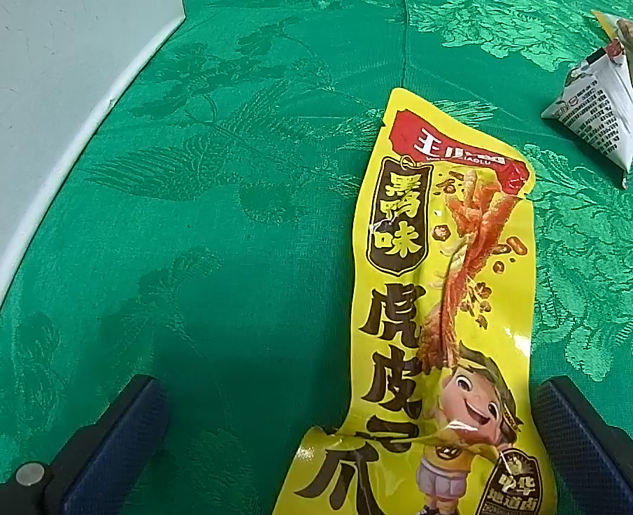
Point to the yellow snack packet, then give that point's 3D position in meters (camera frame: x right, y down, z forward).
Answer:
[434, 343], at (0.031, 0.023, 0.108)

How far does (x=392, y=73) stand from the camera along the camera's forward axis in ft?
0.677

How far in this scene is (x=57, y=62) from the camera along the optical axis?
154mm

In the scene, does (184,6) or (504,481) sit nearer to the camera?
(504,481)

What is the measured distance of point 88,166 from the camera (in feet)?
0.587

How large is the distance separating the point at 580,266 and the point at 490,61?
0.465ft

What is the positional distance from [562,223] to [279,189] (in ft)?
0.355

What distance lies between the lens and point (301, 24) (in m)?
0.249

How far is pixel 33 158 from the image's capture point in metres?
0.152

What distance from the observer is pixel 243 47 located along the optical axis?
23.4 cm

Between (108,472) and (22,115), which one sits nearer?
(108,472)

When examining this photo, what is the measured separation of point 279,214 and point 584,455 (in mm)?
121

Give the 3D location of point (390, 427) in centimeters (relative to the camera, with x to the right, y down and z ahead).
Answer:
(1.8, 4.2, 10.0)

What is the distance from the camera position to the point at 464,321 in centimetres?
11.2

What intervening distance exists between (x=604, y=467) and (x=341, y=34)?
0.822ft

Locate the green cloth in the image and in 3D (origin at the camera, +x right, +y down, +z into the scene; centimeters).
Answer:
(217, 168), at (-4.0, -3.6, 17.0)

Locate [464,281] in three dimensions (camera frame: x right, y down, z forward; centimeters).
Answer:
(4.3, 0.7, 11.9)

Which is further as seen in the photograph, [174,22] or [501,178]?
[174,22]

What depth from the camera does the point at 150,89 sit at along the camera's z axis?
0.214m
